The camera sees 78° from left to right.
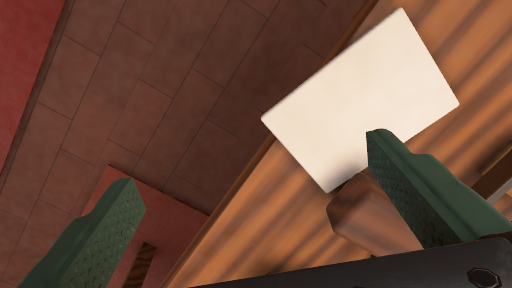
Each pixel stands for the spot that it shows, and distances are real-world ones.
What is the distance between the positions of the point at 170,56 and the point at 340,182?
925 millimetres

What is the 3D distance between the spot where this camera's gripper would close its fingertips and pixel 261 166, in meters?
0.322

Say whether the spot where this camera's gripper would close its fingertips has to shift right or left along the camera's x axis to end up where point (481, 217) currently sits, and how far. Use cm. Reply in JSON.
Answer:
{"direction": "right", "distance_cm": 6.1}

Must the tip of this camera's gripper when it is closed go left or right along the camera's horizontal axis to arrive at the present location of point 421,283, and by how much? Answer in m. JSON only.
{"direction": "right", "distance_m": 0.031}

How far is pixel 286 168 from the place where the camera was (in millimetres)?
475

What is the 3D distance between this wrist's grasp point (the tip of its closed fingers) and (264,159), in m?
0.317

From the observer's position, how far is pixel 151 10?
3.674 ft

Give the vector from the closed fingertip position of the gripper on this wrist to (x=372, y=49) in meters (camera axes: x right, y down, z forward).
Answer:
(0.148, -0.131, 0.242)

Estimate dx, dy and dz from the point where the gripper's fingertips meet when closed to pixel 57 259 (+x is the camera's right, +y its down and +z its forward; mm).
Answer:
(-62, 24, -49)

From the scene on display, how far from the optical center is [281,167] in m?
0.474

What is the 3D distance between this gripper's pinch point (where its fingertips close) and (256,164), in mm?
326

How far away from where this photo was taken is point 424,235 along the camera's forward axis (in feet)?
0.321

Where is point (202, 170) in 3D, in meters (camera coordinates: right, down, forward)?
(-0.234, 0.116, 1.384)

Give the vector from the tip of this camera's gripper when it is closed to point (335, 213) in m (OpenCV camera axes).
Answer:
(0.111, 0.081, 0.277)

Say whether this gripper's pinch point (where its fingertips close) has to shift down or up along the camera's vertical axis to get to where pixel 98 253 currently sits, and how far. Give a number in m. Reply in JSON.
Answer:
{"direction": "down", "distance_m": 0.026}

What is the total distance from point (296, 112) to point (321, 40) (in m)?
0.835

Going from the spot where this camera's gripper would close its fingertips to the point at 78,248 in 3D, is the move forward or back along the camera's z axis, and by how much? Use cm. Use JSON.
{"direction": "back", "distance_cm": 4.4}

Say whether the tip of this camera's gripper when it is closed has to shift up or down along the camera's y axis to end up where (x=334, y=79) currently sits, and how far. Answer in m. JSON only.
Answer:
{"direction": "up", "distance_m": 0.097}

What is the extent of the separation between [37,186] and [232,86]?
0.990 m

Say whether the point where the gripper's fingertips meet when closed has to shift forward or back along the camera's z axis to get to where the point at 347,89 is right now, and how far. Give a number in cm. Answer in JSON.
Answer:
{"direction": "forward", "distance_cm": 26.2}
